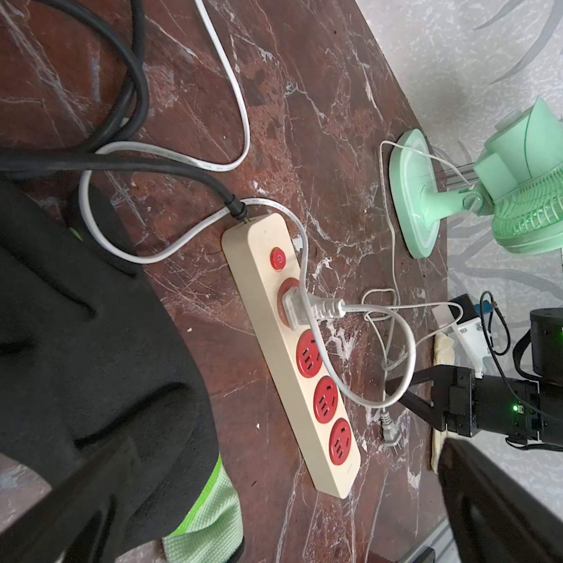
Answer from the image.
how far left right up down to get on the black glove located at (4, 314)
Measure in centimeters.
Left by 11.4 centimeters / up by 1.6 centimeters.
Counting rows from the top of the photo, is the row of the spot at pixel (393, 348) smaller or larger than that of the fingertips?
Smaller.
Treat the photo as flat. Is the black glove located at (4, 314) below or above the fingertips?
Above.
